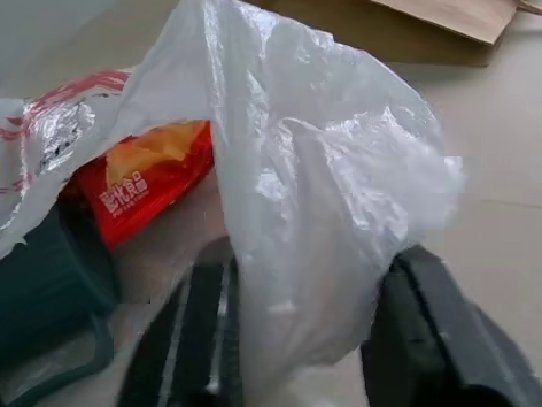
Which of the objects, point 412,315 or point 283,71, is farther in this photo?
point 283,71

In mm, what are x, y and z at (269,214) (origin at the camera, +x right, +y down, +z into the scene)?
(0, 2, 78)

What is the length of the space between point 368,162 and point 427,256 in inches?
0.84

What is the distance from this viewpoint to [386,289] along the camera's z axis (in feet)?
0.24

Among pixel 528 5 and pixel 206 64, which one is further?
pixel 528 5

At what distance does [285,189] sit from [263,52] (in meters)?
0.04

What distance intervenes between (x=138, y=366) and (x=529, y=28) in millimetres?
383

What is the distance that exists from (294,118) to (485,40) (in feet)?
0.97

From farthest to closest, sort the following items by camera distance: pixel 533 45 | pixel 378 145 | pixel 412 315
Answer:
pixel 533 45, pixel 378 145, pixel 412 315

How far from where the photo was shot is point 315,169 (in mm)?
81

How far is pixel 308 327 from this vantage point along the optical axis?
7.4 cm

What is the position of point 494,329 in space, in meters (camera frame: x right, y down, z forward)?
(0.031, 0.018, 0.064)

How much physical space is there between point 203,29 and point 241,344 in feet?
0.22

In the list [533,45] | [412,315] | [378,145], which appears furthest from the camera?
[533,45]

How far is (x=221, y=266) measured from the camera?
0.07 metres

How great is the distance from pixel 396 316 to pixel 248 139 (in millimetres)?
42

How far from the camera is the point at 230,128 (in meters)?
0.09

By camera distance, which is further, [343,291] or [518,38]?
[518,38]

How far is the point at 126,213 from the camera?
24.1cm

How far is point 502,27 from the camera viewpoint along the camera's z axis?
33.7 cm

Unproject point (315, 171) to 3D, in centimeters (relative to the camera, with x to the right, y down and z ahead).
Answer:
(0.8, -0.6, 8.1)

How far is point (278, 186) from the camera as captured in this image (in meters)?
0.08

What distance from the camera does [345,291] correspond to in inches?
2.92
